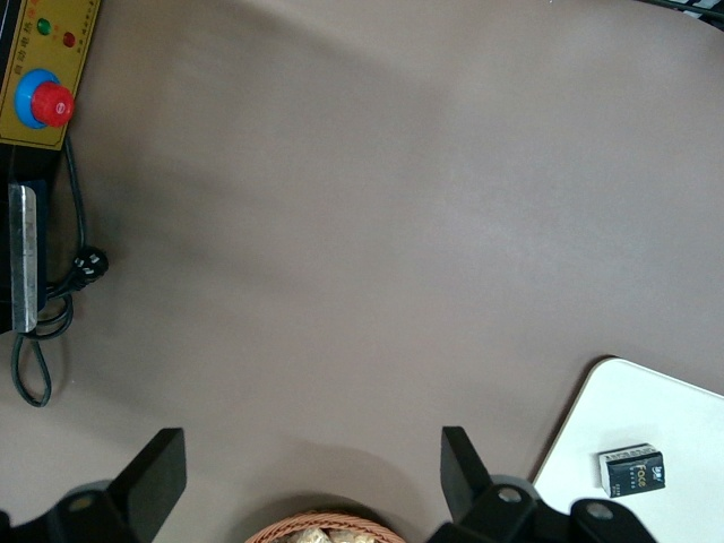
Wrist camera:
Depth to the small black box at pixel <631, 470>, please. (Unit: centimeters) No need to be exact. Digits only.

52

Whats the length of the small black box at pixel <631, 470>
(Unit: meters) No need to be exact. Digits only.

0.07

